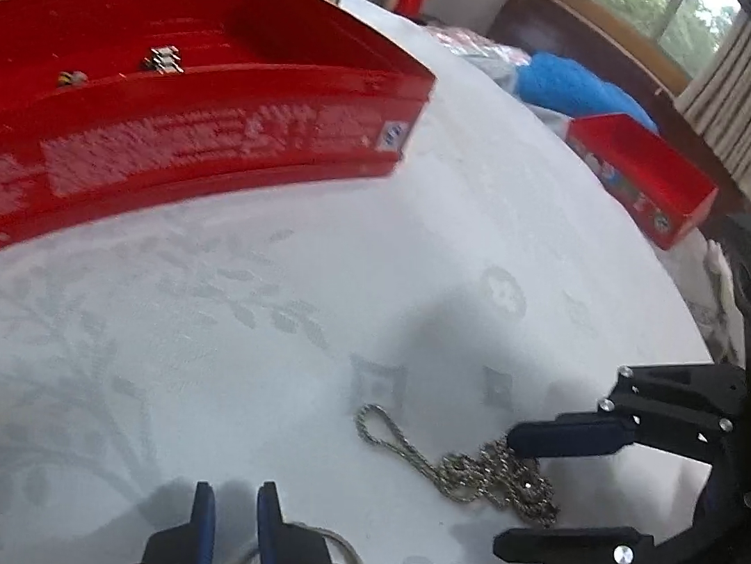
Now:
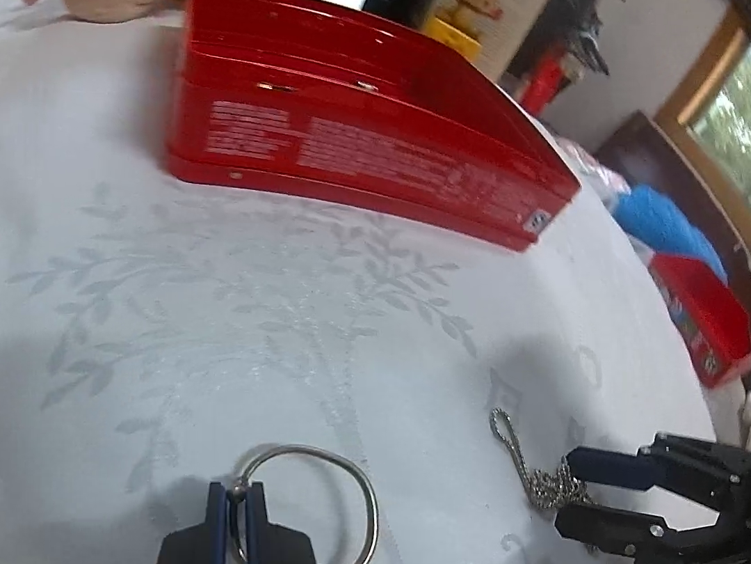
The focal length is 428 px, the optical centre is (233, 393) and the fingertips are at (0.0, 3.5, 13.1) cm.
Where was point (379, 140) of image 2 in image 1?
[133, 130]
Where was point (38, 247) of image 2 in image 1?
out of view
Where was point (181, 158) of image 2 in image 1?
out of view
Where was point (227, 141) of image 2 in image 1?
out of view
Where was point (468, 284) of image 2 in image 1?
[308, 249]
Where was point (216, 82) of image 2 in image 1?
out of view
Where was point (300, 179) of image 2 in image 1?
[68, 210]
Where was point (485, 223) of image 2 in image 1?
[323, 161]
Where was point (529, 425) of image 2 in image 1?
[422, 405]
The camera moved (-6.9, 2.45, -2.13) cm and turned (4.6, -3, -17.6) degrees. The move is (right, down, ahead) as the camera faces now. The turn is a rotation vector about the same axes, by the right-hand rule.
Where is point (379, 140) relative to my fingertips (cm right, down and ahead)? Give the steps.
Match in image 1: (133, 130)
Lens distortion: too large to triangulate
Estimated depth ≈ 16.7 cm
Right of the camera ≈ 6.8 cm
Down from the camera ≈ -11.9 cm
From the fingertips = (right, down, depth) − fingertips = (6.8, -11.9, 16.7) − (0.0, 3.5, 13.1) = (6.8, -15.4, 3.6) cm
Between the fingers? no
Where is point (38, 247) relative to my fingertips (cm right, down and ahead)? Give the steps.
Match in image 1: out of view, so can't triangulate
Estimated depth ≈ 15.7 cm
Right of the camera ≈ -8.1 cm
Down from the camera ≈ -6.1 cm
From the fingertips = (right, down, depth) − fingertips = (-8.1, -6.1, 15.7) − (0.0, 3.5, 13.1) = (-8.1, -9.6, 2.6) cm
Between the fingers? no
